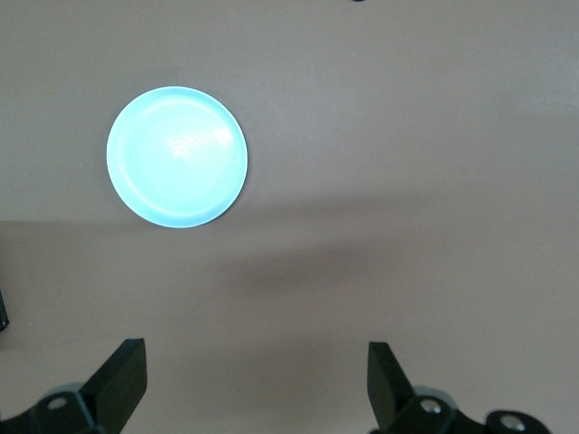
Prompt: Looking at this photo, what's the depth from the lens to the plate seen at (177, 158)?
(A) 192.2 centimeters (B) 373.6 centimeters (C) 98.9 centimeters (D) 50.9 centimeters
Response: (D) 50.9 centimeters

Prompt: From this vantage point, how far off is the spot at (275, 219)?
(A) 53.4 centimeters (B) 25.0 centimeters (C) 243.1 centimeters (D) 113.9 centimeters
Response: (A) 53.4 centimeters

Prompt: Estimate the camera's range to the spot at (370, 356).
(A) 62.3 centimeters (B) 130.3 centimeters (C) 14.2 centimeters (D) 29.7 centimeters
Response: (C) 14.2 centimeters

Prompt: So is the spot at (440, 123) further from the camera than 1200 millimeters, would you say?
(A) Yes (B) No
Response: (B) No

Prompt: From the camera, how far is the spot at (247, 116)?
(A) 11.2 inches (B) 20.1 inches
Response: (B) 20.1 inches

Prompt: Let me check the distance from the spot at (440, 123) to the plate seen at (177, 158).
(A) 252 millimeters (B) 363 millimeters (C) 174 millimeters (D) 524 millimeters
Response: (B) 363 millimeters

